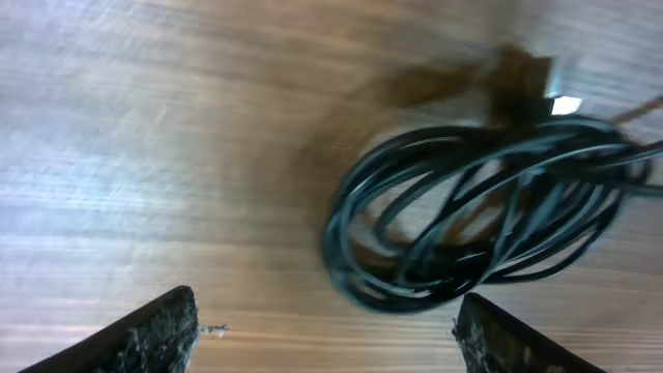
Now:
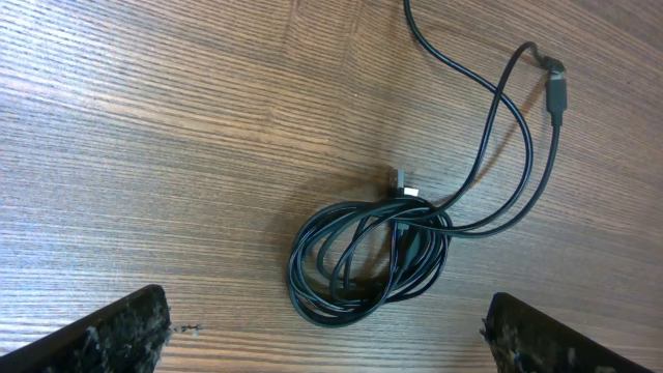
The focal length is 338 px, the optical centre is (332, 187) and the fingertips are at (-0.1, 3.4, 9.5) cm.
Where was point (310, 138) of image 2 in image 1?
out of view
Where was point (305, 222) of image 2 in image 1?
[355, 162]
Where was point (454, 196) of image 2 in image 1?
[642, 111]
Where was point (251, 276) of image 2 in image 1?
[267, 244]
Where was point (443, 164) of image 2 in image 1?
[640, 44]
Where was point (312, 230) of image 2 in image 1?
[370, 180]
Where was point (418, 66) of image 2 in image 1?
out of view
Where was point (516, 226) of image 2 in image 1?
out of view
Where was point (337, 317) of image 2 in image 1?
[400, 302]
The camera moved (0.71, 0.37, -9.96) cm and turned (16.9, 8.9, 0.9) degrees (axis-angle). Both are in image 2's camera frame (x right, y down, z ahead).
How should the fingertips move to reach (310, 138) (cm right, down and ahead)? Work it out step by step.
Match in image 1: out of view, so can't triangulate
Depth ≈ 20.6 cm
Right of the camera = (x − centre x) × depth ÷ focal length = (310 − 332) × 20.6 ÷ 338 = -1.3 cm
Down from the camera = (y − centre y) × depth ÷ focal length = (138 − 187) × 20.6 ÷ 338 = -3.0 cm
From the fingertips = (right, down, depth) − fingertips = (-1.3, -3.0, 20.6) − (-0.1, 3.4, 9.5) = (-1.2, -6.4, 11.1) cm
Between the fingers? no
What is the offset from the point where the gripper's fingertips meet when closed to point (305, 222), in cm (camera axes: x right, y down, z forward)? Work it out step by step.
Match in image 1: (355, 162)
Lens distortion: small
With the camera's turn undone = (355, 162) rotated by (-16.9, -8.9, -0.9) degrees = (302, 263)
Shift in y = 263 − 222 = 41 px
Pixels from centre = 263 − 187 = 76 px
Depth = (focal length × move down − pixels from centre × move ahead) ÷ shift = (338 × 0.37 − 76 × (-9.96)) ÷ 41 = (125.06 − (-756.96)) ÷ 41 = 882.02 ÷ 41 = 21.5 cm
Right of the camera = (x − centre x) × depth ÷ focal length = (305 − 332) × 21.5 ÷ 338 = -1.7 cm
Down from the camera = (y − centre y) × depth ÷ focal length = (222 − 187) × 21.5 ÷ 338 = 2.2 cm
From the fingertips = (right, down, depth) − fingertips = (-1.7, 2.2, 21.5) − (-0.1, 3.4, 9.5) = (-1.6, -1.2, 12.0) cm
Between the fingers? no
